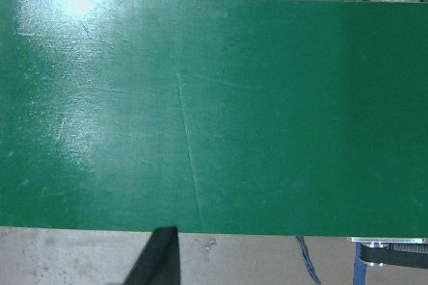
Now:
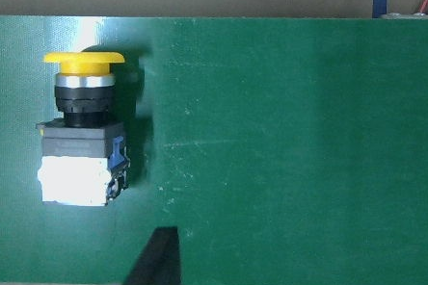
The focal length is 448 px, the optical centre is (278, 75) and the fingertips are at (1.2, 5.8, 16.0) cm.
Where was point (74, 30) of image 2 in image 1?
[101, 7]
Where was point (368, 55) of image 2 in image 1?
[358, 32]
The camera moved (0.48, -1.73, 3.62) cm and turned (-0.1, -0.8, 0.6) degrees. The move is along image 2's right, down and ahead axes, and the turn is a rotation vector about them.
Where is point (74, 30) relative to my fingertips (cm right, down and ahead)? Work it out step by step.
Same point in image 1: (101, 7)
Lens distortion: small
Without the rotation = (101, 7) rotated by (0.1, 0.8, -0.6) degrees = (107, 8)
Parallax in x = 107 - 74 = 33 px
Pixels from centre = 107 - 278 = -171 px
Depth = (focal length * move right - pixels from centre * move ahead) / parallax = (448 * 0.48 - (-171) * 3.62) / 33 = (215.04 - (-619.02)) / 33 = 834.06 / 33 = 25.3 cm
Right of the camera = (x - centre x) * depth / focal length = (74 - 278) * 25.3 / 448 = -11.5 cm
Down from the camera = (y - centre y) * depth / focal length = (30 - 75) * 25.3 / 448 = -2.5 cm
From the fingertips = (right, down, depth) - fingertips = (-11.5, -2.5, 25.3) - (1.2, 5.8, 16.0) = (-12.7, -8.3, 9.3) cm
Would the fingertips close on that exact spot? no
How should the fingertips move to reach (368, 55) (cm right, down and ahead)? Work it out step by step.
Same point in image 1: (358, 32)
Lens distortion: small
Without the rotation = (358, 32) rotated by (0.1, 0.8, -0.6) degrees = (364, 30)
Parallax in y = 30 - 55 = -25 px
Pixels from centre = 30 - 75 = -45 px
Depth = (focal length * move down - pixels from centre * move ahead) / parallax = (448 * (-1.73) - (-45) * 3.62) / (-25) = (-775.04 - (-162.9)) / (-25) = -612.14 / (-25) = 24.5 cm
Right of the camera = (x - centre x) * depth / focal length = (368 - 278) * 24.5 / 448 = 4.9 cm
Down from the camera = (y - centre y) * depth / focal length = (55 - 75) * 24.5 / 448 = -1.1 cm
From the fingertips = (right, down, depth) - fingertips = (4.9, -1.1, 24.5) - (1.2, 5.8, 16.0) = (3.7, -6.9, 8.5) cm
Would the fingertips close on that exact spot? no
